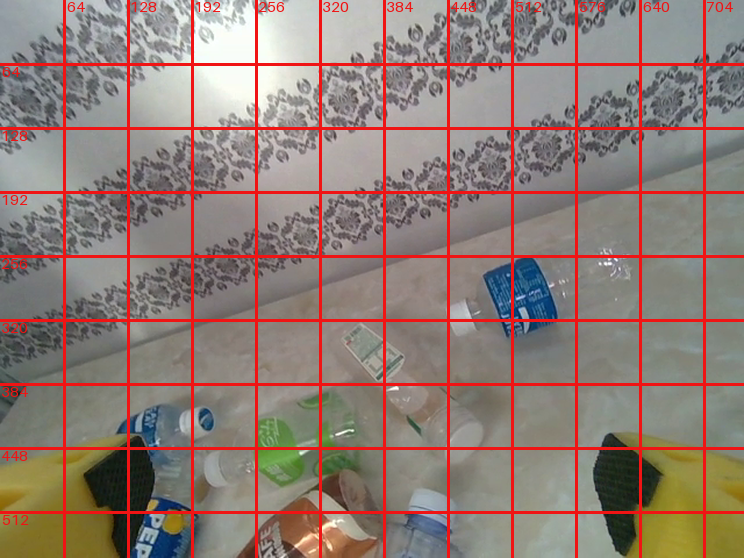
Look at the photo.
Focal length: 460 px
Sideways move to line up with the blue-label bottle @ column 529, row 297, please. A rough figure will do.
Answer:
Compared with the fingertips, the blue-label bottle @ column 529, row 297 sits off to the side by 130 mm right.
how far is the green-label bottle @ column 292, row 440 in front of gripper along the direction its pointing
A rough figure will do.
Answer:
In the gripper's forward direction, the gap from the tips to the green-label bottle @ column 292, row 440 measures 213 mm.
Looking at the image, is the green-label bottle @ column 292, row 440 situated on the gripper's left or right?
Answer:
To grasp the green-label bottle @ column 292, row 440, the jaws have to slide left.
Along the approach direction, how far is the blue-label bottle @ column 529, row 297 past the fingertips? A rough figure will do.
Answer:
The gripper's remaining advance to be level with the blue-label bottle @ column 529, row 297 is 265 mm.
